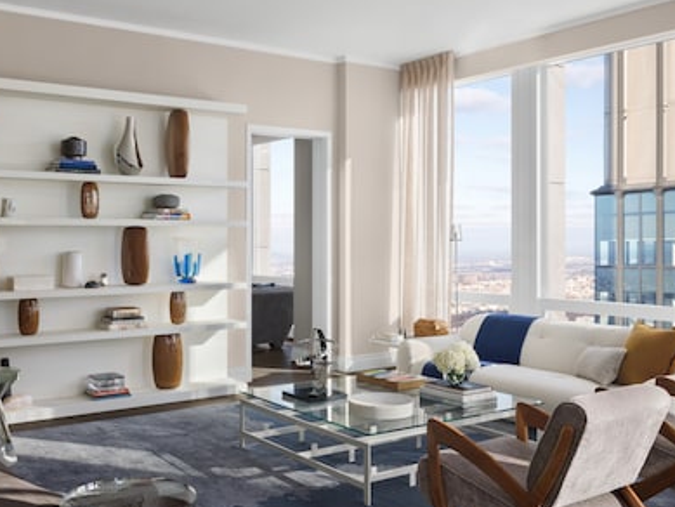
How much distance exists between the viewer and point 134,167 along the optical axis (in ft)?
18.8

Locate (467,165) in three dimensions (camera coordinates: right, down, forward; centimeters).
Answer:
(122, -83, 728)

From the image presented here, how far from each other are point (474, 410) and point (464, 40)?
3816 millimetres

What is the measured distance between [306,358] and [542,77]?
3577 mm

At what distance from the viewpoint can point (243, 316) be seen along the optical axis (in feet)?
21.8

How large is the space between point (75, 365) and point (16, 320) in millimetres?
571

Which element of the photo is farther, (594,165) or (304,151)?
(304,151)

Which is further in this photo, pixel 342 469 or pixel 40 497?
pixel 342 469

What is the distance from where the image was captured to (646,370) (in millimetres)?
4770

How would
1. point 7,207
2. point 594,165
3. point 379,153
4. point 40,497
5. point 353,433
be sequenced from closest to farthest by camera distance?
point 40,497 → point 353,433 → point 7,207 → point 594,165 → point 379,153

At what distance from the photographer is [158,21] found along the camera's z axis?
5900 millimetres

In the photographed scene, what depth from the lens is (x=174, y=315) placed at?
6041 mm

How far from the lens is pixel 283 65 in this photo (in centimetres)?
693

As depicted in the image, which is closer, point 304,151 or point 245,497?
point 245,497

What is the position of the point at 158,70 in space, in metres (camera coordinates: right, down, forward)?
(-1.47, -1.51, 6.14)

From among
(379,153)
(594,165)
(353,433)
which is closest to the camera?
(353,433)

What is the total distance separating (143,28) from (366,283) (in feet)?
10.5

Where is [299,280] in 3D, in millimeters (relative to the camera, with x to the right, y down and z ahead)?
(-417, 288, 8211)

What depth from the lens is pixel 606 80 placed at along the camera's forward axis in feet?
20.5

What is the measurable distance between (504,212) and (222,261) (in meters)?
2.58

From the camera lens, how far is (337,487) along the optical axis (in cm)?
402

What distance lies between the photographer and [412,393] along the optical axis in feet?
14.3

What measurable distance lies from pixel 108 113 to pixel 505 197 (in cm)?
356
